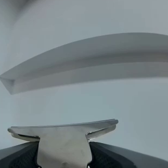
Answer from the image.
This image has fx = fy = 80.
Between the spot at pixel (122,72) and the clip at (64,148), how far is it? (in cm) 44.9 cm
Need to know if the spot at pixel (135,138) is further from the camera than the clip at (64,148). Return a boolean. True
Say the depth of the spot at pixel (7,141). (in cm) 41.9 cm
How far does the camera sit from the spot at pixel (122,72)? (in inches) 17.1 in
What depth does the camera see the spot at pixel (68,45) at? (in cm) 37.3 cm
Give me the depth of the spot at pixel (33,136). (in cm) 6.6 cm
